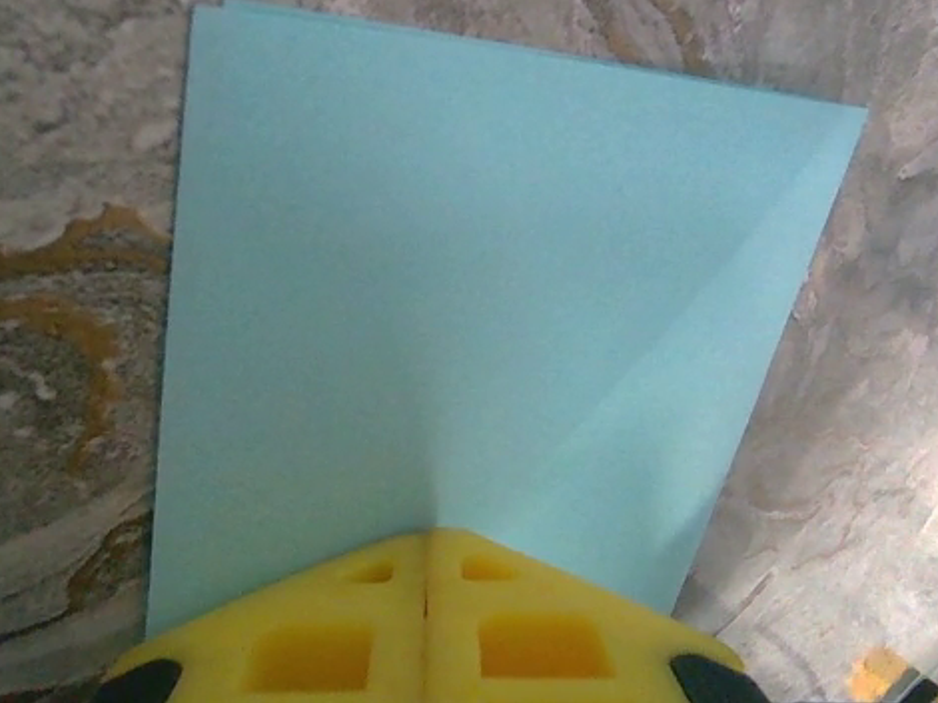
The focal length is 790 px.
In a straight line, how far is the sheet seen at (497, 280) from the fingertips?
Approx. 3.8 centimeters.

